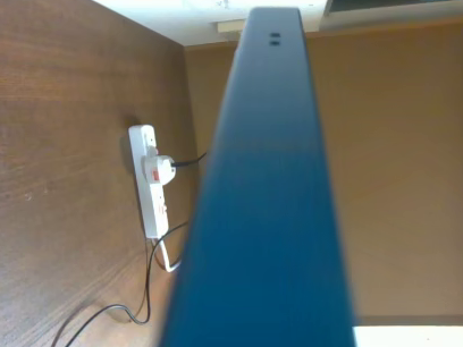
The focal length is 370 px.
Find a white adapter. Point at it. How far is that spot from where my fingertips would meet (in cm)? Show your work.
Where the fingertips would meet: pixel (276, 327), depth ~ 9.5 cm
White adapter: pixel (151, 163), depth ~ 64.2 cm
Forward = object depth - fingertip depth = 64.2 - 9.5 = 54.7 cm
Right of the fingertips ~ -22.3 cm
Down from the fingertips ~ -9.1 cm
Straight-line distance = sqrt(forward**2 + right**2 + down**2) = sqrt(54.7**2 + (-22.3)**2 + (-9.1)**2) = 59.8 cm
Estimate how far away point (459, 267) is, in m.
1.05
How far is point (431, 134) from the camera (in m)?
0.98
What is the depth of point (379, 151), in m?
1.00
